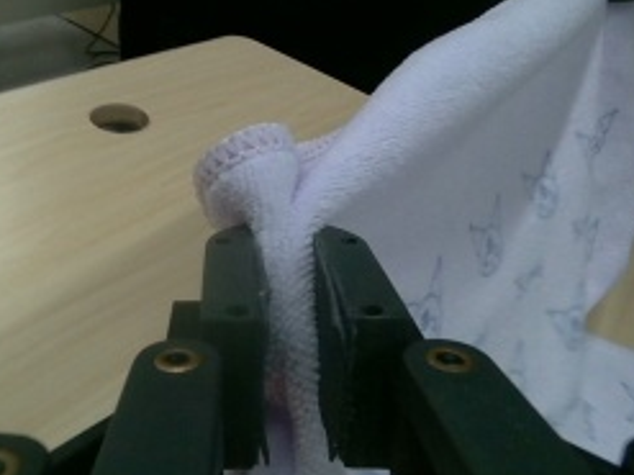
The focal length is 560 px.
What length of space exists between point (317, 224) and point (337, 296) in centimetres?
4.1

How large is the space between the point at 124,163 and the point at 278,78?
23.6 centimetres

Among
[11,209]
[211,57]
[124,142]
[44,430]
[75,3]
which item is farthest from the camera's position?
[75,3]

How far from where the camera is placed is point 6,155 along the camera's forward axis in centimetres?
36.9

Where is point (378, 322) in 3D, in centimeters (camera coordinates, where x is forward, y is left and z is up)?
(7.7, -0.8, -1.1)

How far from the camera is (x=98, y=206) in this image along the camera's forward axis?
35.4 centimetres

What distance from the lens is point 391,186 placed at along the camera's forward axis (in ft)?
0.513

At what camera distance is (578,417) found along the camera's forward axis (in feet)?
1.023

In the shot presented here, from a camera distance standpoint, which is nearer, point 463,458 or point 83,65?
point 463,458

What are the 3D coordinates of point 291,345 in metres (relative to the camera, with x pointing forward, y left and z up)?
(0.100, 0.005, -0.019)

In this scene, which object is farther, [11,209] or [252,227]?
[11,209]

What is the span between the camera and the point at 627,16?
26.9cm

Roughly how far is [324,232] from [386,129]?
56 mm

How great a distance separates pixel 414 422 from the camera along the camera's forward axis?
0.067 metres

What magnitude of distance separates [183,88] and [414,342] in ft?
1.578

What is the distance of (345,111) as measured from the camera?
0.558 m

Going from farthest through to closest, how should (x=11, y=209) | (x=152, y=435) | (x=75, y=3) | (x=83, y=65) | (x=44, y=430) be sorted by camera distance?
(x=83, y=65) → (x=75, y=3) → (x=11, y=209) → (x=44, y=430) → (x=152, y=435)

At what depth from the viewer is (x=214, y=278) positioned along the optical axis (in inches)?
3.42

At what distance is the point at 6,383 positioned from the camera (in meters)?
0.243

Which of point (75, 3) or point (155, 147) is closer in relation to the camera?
point (155, 147)

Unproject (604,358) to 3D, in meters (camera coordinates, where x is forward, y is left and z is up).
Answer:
(0.356, -0.166, -0.071)

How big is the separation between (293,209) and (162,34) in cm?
132.2

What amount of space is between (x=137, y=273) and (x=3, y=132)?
0.178 metres
